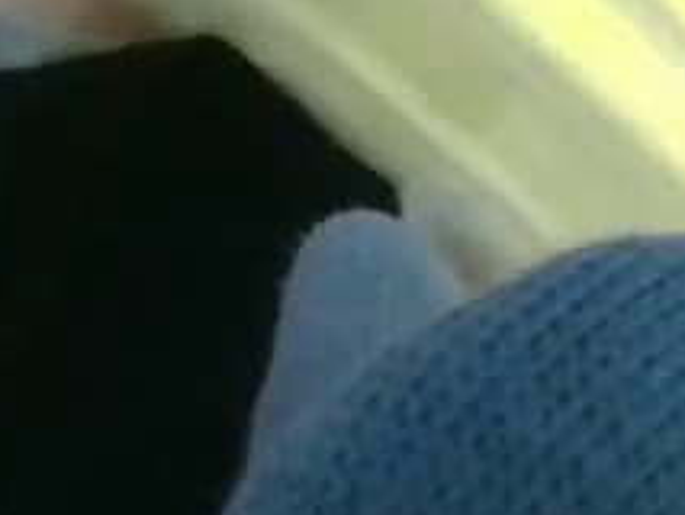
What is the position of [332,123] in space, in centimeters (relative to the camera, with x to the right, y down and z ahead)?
(-0.2, -2.5, 19.9)

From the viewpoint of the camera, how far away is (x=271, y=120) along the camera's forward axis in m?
0.202

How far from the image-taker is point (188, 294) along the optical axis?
0.659 ft

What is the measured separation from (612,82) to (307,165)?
59 mm

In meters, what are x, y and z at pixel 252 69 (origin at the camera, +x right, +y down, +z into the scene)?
(-0.017, -0.035, 0.204)

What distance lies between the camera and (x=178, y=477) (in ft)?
0.658

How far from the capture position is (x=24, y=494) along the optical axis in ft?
0.672

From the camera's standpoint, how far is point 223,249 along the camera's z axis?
0.201m

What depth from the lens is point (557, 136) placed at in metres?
0.196

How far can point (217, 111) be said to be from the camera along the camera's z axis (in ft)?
0.669

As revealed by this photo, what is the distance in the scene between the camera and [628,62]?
19.3cm

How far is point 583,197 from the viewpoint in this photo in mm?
204

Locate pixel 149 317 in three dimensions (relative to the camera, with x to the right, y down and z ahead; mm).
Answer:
(-37, 12, 202)

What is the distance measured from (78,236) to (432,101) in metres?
0.072
